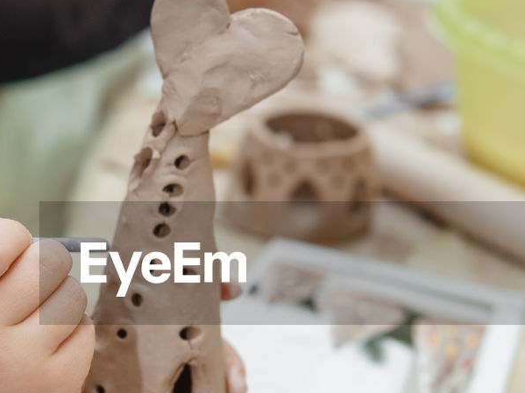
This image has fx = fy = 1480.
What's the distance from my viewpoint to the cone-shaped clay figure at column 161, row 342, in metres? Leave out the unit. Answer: 0.434
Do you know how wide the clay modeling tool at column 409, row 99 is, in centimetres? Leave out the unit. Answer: 1.2
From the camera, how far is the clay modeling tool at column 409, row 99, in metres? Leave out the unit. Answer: 0.813
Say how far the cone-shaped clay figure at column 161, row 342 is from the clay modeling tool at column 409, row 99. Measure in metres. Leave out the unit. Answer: 0.420
